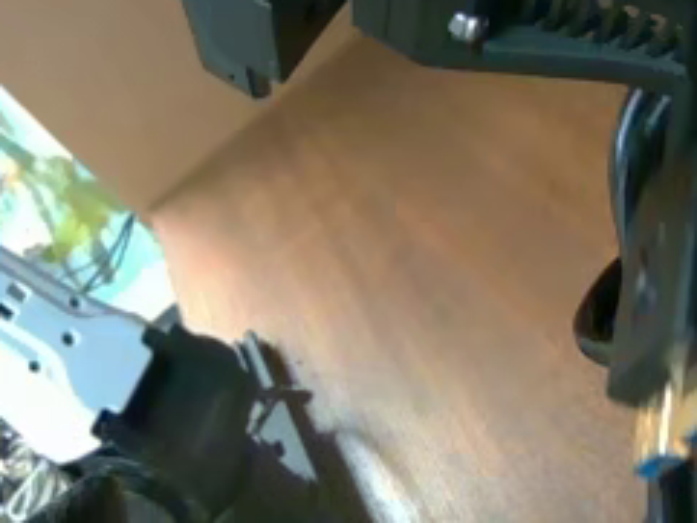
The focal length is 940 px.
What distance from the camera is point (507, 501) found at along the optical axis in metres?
0.495

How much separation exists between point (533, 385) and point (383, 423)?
0.104 meters

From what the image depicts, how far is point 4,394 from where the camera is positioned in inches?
16.97

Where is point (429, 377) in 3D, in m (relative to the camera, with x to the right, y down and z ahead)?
(0.052, 0.071, 0.590)

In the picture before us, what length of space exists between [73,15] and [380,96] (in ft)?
0.979

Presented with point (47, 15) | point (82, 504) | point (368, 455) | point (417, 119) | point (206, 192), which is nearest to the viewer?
point (82, 504)

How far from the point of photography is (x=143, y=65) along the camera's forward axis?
93.5cm

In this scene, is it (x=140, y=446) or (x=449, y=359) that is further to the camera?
(x=449, y=359)

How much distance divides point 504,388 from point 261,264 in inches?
12.18

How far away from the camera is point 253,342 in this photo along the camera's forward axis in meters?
0.700

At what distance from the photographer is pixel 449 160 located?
0.734 meters

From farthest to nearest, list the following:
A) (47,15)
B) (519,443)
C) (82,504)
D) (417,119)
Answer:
(47,15) > (417,119) > (519,443) > (82,504)

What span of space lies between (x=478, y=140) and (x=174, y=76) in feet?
1.197

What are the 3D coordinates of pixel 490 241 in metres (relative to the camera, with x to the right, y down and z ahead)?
(0.098, -0.014, 0.639)

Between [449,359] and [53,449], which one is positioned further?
[449,359]

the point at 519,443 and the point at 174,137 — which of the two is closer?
the point at 519,443

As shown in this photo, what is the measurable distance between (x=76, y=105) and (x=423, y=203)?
40.3 centimetres

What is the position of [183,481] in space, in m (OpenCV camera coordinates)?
(-0.074, 0.099, 0.447)

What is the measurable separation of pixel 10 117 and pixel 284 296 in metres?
1.888

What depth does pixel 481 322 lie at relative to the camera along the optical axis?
592 millimetres

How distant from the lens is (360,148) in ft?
2.735

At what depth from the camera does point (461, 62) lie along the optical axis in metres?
0.181

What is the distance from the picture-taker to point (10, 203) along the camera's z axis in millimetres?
2554
